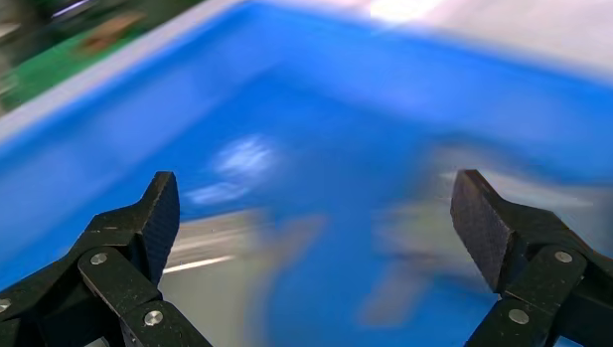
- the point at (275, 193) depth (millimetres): 325
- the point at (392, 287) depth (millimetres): 261
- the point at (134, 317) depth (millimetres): 87
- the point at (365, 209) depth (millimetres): 303
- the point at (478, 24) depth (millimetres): 462
